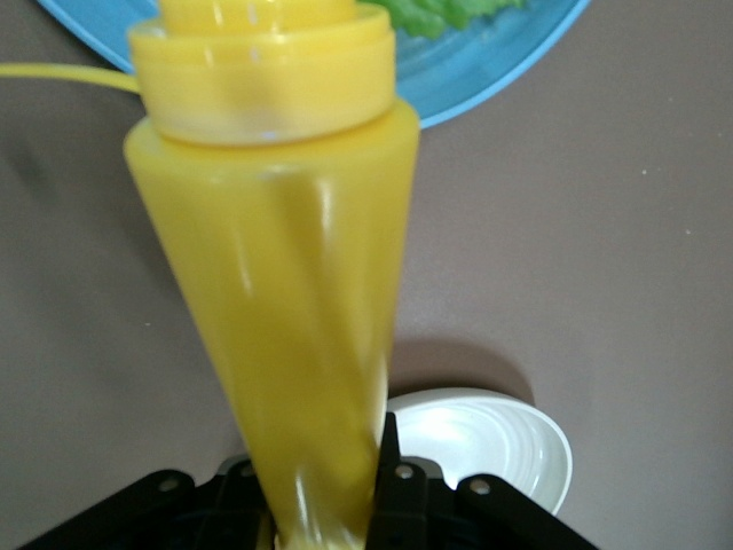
Question: Distance from camera: which is greater, the blue plate at (481, 69) or the bottle at (286, 264)?
Answer: the blue plate

Question: Distance from camera: which is greater, the spot at pixel (386, 471) or the spot at pixel (290, 256)?
Answer: the spot at pixel (386, 471)

Question: Distance from camera: which is greater, the spot at pixel (512, 269) or the spot at pixel (296, 448)?
Answer: the spot at pixel (512, 269)

Question: Distance from camera: which is greater, the spot at pixel (515, 330) or the spot at pixel (201, 56)?
Answer: the spot at pixel (515, 330)

